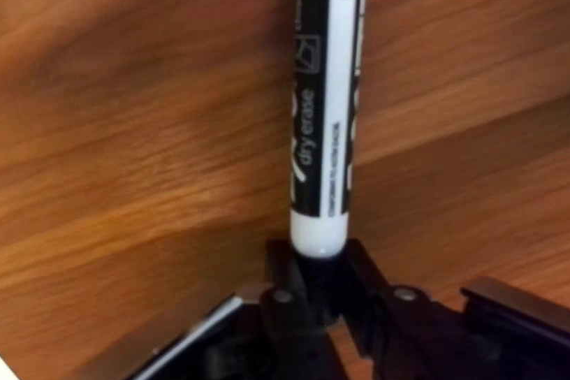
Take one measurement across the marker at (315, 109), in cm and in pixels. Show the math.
Actual size ~ 1.6 cm
Edge pixels: (293, 109), (355, 111)
Apparent size = sqrt((355 - 293)**2 + (111 - 109)**2) = 62 px
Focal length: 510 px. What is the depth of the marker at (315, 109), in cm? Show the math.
Depth = focal length * actual size / apparent size = 510 * 1.6 / 62 = 13.2 cm
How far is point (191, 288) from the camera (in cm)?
19.0
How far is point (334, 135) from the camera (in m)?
0.135
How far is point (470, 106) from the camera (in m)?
0.156
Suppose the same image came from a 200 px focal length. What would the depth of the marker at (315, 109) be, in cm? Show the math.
Depth = focal length * actual size / apparent size = 200 * 1.6 / 62 = 5.2 cm
